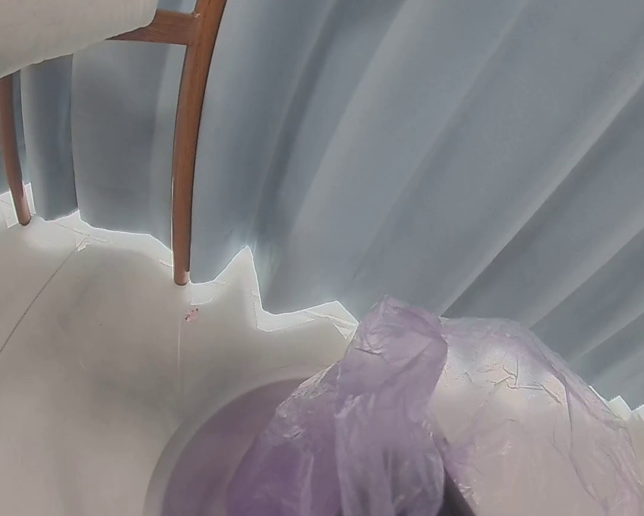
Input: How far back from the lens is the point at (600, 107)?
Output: Roughly 8.2 inches.
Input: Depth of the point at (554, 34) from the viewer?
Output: I'd estimate 8.9 inches.
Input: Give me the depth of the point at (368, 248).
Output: The camera is 19.0 inches from the point at (368, 248).
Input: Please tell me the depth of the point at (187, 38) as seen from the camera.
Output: Close to 10.3 inches.
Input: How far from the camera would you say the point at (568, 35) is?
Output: The point at (568, 35) sits about 8.5 inches away.
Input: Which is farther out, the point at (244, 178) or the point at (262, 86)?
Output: The point at (244, 178) is more distant.
